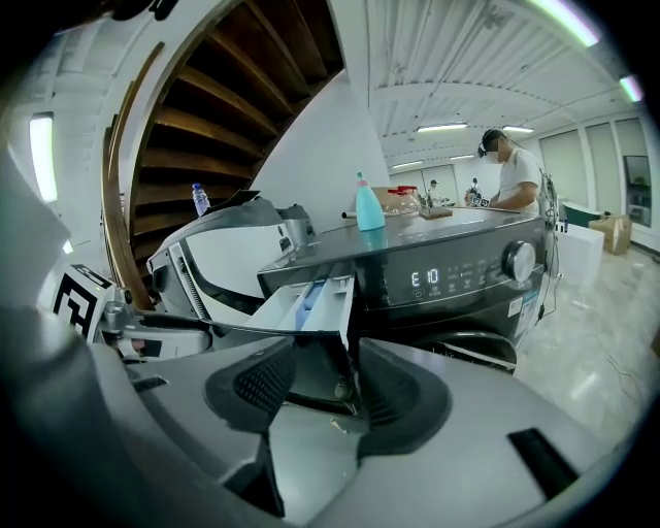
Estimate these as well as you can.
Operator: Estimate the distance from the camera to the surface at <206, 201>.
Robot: Around 644 millimetres.
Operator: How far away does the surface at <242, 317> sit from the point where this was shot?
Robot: Roughly 499 millimetres from the viewpoint.
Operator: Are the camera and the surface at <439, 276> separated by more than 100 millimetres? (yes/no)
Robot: yes
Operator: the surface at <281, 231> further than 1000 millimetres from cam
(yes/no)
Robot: no
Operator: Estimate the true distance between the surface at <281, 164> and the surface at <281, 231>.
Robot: Roughly 1241 millimetres in a straight line.
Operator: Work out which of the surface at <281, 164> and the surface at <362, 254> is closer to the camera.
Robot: The surface at <362, 254>, I think.
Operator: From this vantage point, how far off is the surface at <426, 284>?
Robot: Roughly 208 millimetres.
